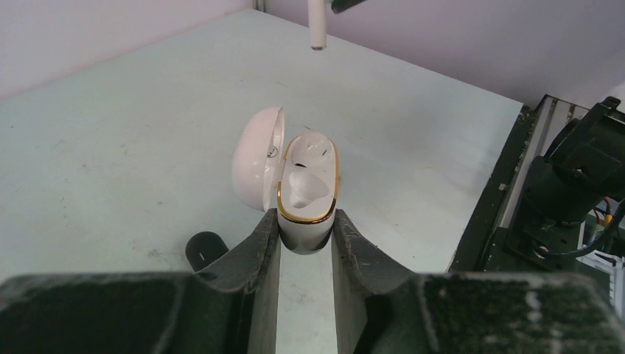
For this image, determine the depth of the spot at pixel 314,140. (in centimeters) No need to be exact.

13 cm

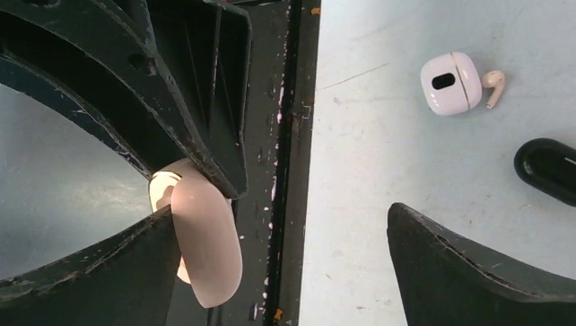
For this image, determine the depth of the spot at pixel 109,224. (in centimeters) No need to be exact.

45 cm

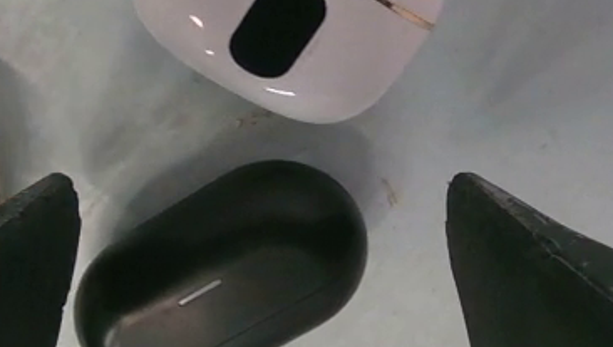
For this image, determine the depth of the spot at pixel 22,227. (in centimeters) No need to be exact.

11 cm

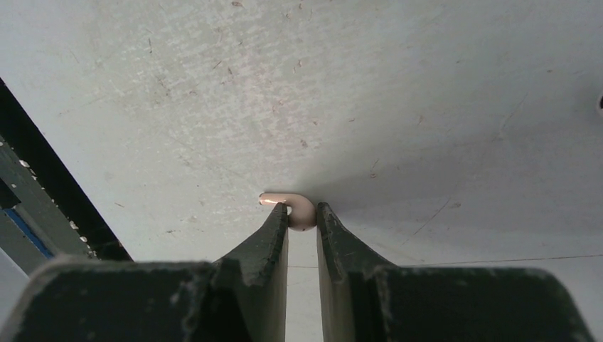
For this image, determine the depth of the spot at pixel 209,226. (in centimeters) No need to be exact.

18 cm

